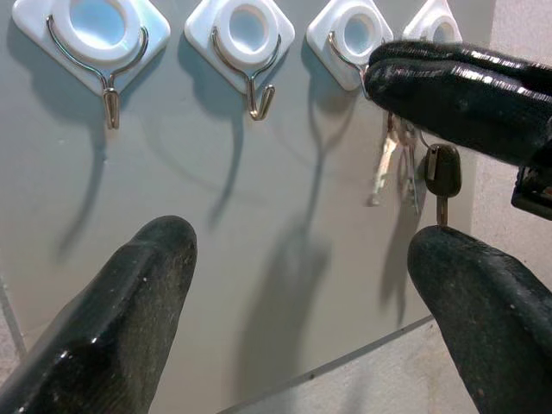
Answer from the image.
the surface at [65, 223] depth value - 142mm
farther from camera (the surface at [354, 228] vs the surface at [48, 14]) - the surface at [354, 228]
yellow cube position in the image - not found
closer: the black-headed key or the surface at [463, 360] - the surface at [463, 360]
